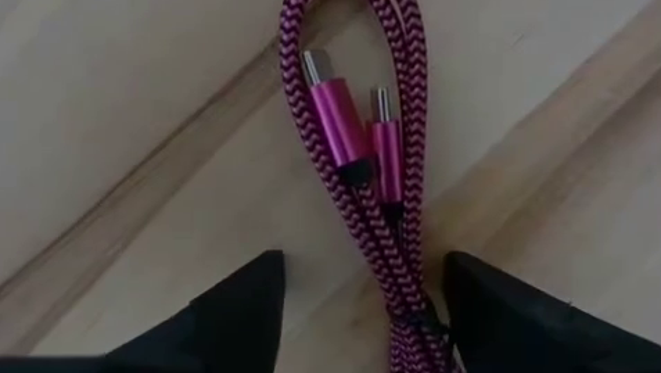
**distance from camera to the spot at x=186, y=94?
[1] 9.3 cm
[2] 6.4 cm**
1

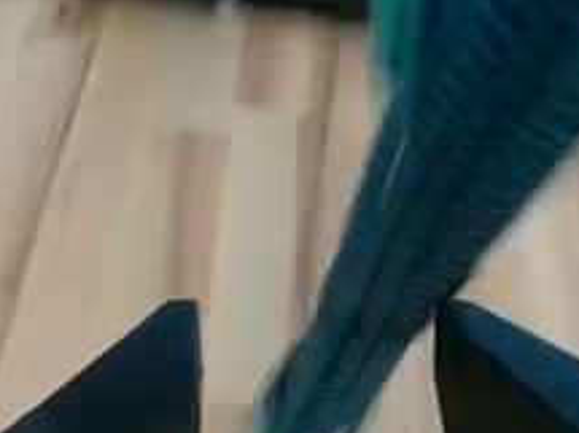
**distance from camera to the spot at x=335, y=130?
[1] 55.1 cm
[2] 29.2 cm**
1

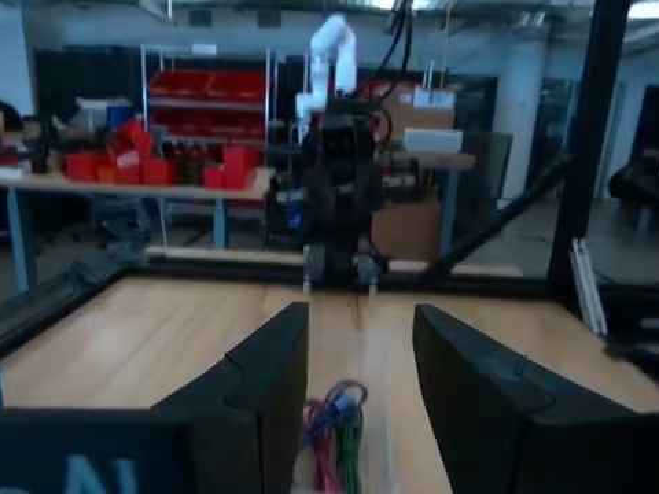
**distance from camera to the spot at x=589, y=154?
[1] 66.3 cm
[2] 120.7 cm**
1

